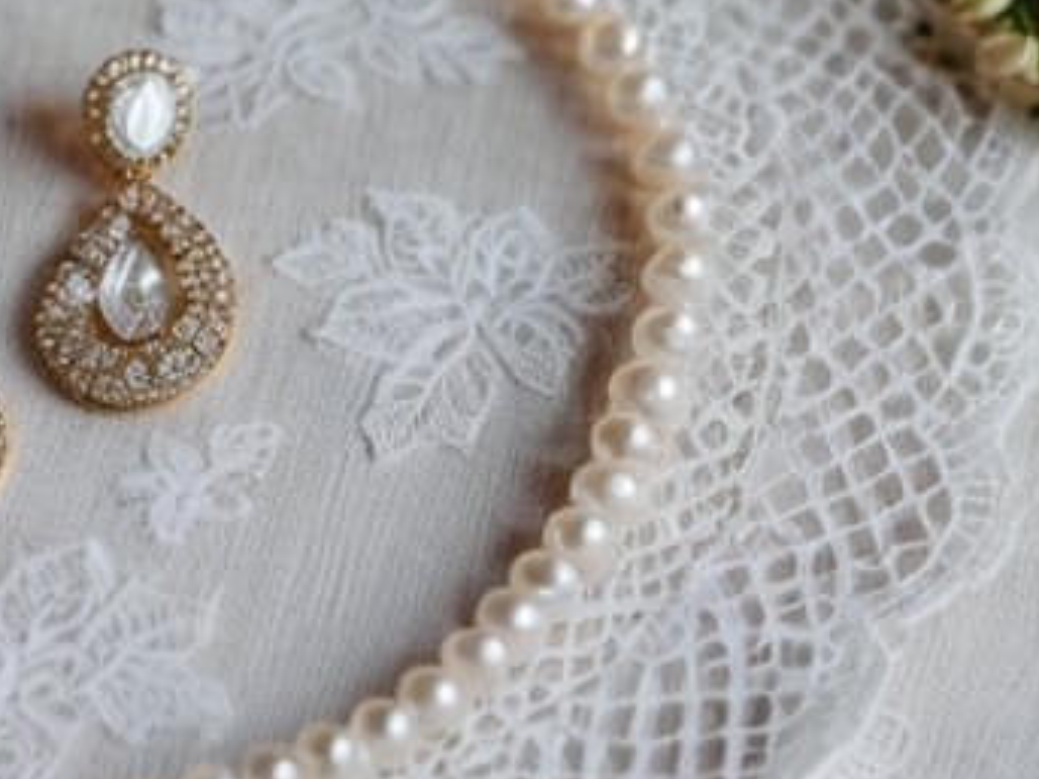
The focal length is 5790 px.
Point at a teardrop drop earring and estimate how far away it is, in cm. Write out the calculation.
Position in the image: (137, 253)
Endpoints: (128, 413), (143, 46)
Apparent size = sqrt((143 - 128)^2 + (413 - 46)^2) = 367 px
Real size ≈ 4.2 cm
Distance from the camera = focal length * real size / apparent size = 5790 * 4.2 / 367 = 66.3 cm
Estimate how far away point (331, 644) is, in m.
0.641
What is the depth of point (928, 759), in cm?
63.5
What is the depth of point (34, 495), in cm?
65.0
